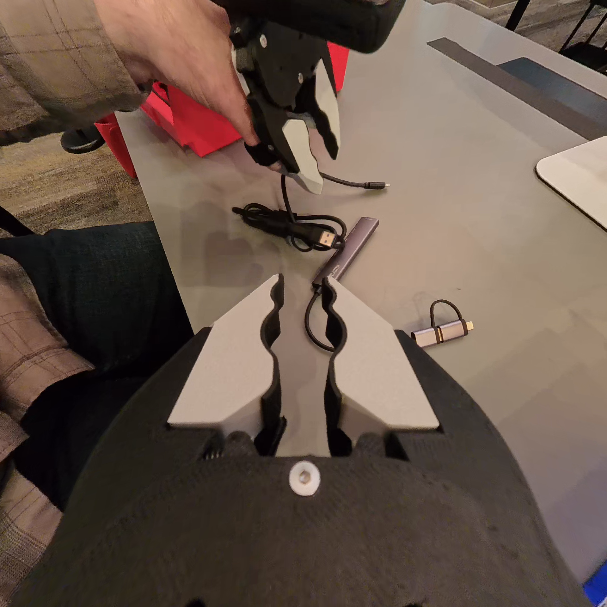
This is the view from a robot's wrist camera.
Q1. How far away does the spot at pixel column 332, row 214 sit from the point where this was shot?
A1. roughly 30.1 centimetres

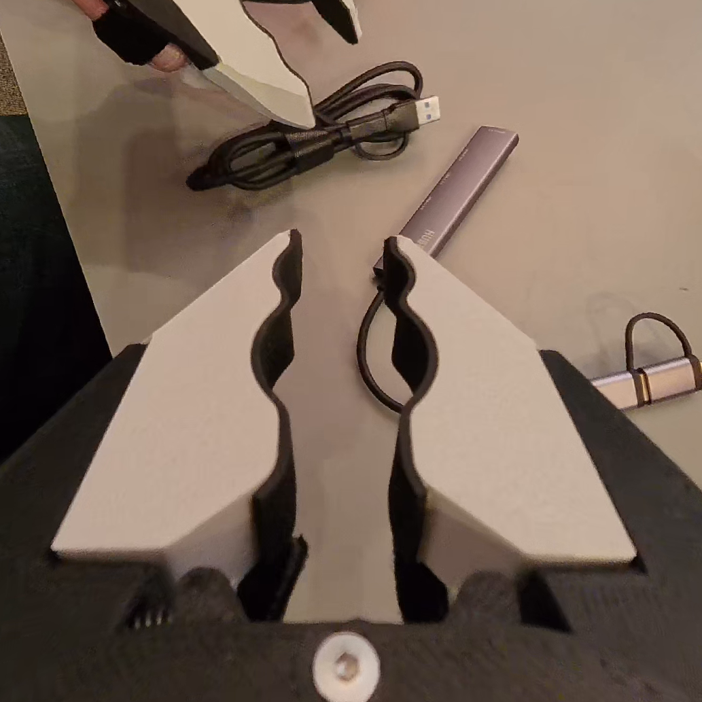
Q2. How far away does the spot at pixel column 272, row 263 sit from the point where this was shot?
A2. roughly 11.5 centimetres

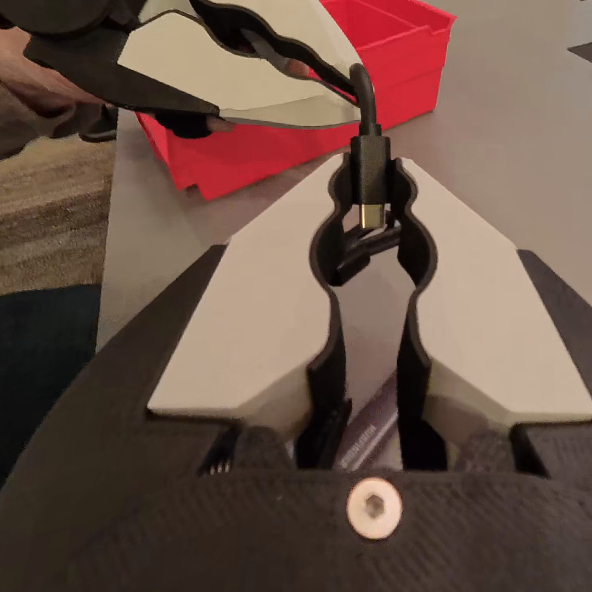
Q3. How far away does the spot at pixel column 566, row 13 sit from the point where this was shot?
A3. roughly 54.9 centimetres

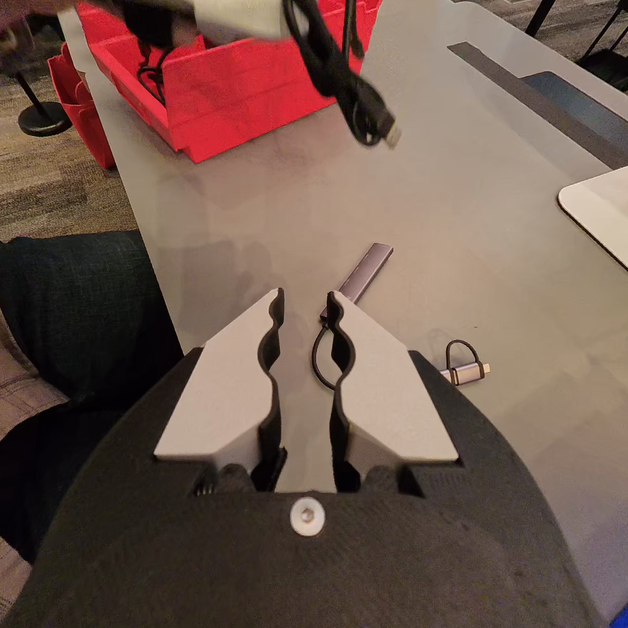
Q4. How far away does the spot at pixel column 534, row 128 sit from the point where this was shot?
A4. roughly 42.5 centimetres

